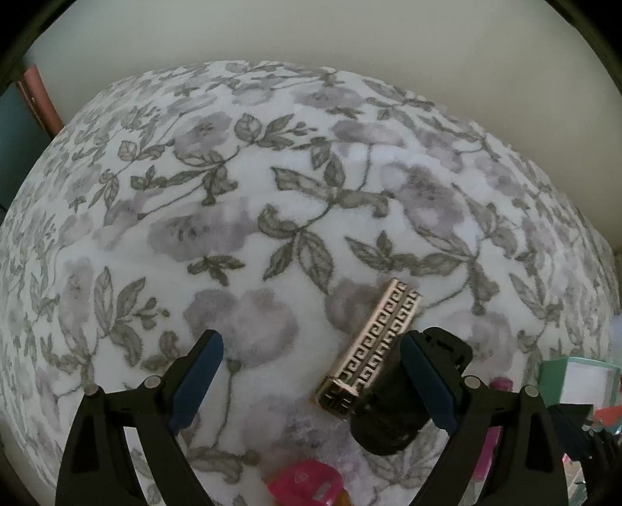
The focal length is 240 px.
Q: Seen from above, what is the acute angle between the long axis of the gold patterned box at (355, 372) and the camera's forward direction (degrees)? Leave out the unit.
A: 32
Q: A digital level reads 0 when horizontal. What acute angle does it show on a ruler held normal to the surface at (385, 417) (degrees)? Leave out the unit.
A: 71
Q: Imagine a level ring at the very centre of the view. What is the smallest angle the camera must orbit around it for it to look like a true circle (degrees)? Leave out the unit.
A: 24
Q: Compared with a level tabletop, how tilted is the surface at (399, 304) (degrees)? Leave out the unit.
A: 0
